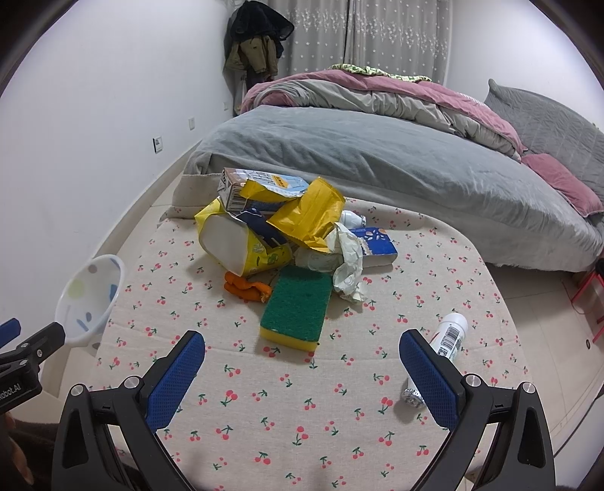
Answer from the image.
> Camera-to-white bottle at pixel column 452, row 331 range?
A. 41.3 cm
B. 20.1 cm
B. 20.1 cm
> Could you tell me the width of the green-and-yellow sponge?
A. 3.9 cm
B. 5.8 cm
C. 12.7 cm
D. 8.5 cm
B. 5.8 cm
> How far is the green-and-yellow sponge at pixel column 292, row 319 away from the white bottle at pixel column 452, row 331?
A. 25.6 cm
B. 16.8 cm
B. 16.8 cm
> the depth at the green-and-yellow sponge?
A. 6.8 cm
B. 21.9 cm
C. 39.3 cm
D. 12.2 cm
B. 21.9 cm
